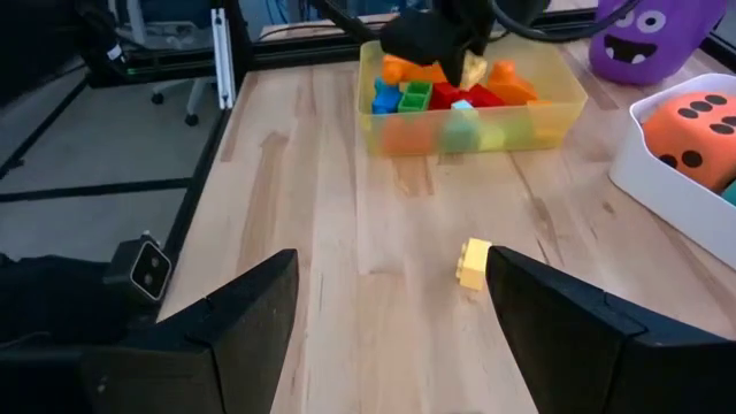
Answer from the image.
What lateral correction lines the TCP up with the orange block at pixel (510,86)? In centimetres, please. 17.1 to the right
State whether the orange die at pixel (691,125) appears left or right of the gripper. right
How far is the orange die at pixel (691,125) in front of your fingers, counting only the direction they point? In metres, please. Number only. 0.239
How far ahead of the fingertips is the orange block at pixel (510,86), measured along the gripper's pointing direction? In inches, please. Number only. 15.7
